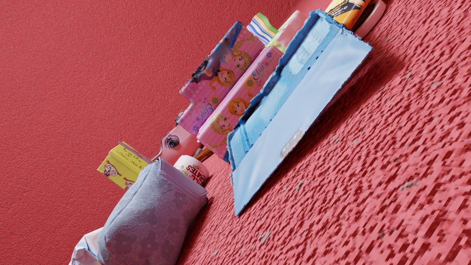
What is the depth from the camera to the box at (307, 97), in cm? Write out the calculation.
Opposite edges: (370, 45), (235, 215)
Actual size across the view ≈ 26.4 cm
Size in the image = √((370 - 235)² + (215 - 45)²) = 217 px
Focal length ≈ 340 px
Depth = focal length · actual size / size in the image = 340 · 26.4 / 217 = 41.4 cm
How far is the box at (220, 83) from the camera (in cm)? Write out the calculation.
Opposite edges: (250, 31), (177, 129)
Actual size across the view ≈ 22.9 cm
Size in the image = √((250 - 177)² + (129 - 31)²) = 122 px
Depth = focal length · actual size / size in the image = 340 · 22.9 / 122 = 63.8 cm
